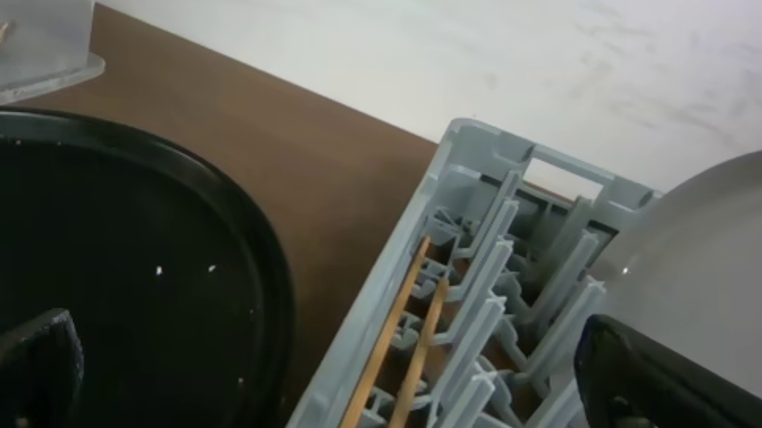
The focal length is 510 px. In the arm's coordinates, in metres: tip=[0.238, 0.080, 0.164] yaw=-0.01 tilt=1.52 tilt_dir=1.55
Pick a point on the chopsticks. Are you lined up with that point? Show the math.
Chopsticks: pixel (421, 346)
Where the gripper would land, going straight down: below the picture
Gap right in the picture ≈ 0.100 m
Gap up in the picture ≈ 0.152 m
Picture right, in the arm's axes = (cos(yaw), sin(yaw)) = (cos(-0.01), sin(-0.01)) = (1.000, -0.010)
Picture up, in the arm's axes = (-sin(yaw), cos(yaw)) = (0.010, 1.000)
Move = gap right · picture right + gap up · picture up = 0.100 · (1.000, -0.010) + 0.152 · (0.010, 1.000) = (0.102, 0.151) m
New position = tip + move = (0.238, 0.080) + (0.102, 0.151) = (0.340, 0.231) m
Distance to move = √(0.102² + 0.151²) = 0.182 m
Lined up (within 0.02 m)? 0.182 ≥ 0.02, so no
